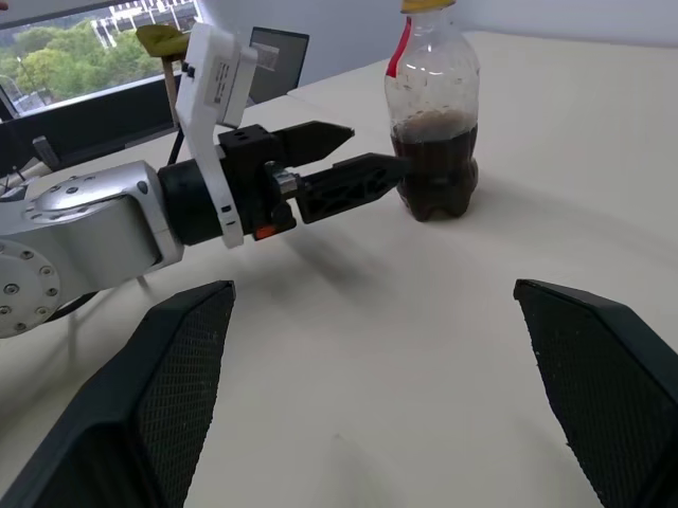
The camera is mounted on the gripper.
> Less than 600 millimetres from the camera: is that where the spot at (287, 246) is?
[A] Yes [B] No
[A]
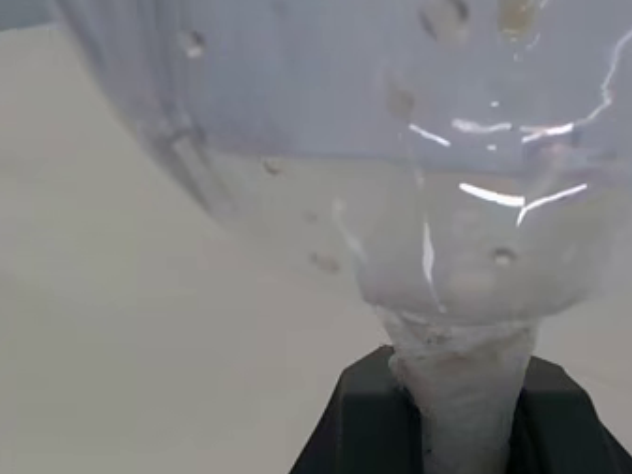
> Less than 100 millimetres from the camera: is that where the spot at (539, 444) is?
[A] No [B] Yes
[B]
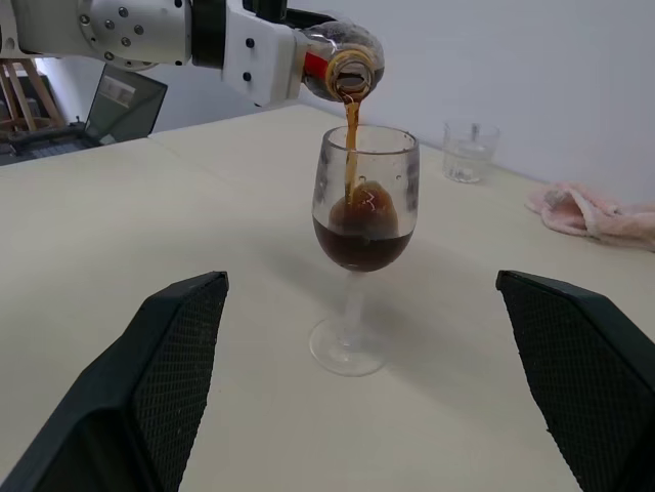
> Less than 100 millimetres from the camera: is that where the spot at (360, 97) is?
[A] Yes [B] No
[B]
